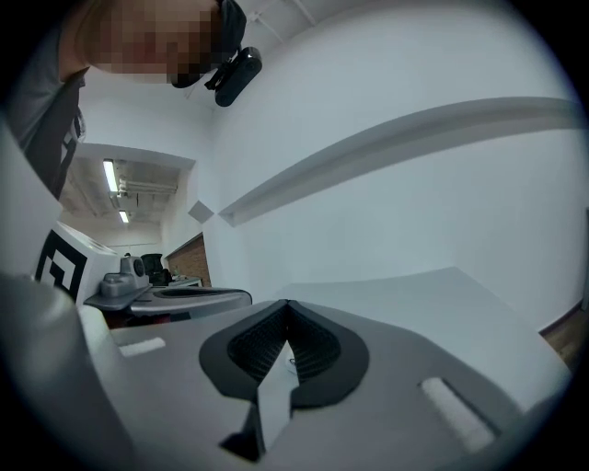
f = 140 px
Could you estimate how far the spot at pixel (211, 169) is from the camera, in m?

Roughly 1.346 m from the viewpoint.

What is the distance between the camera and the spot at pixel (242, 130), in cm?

Approximately 106.6 cm.

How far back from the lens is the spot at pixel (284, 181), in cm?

The depth is 98.5 cm.

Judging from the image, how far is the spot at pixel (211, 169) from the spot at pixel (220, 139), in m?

My estimate is 0.383 m.

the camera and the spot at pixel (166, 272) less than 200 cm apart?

yes

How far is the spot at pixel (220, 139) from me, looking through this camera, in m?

About 1.311 m from the camera.

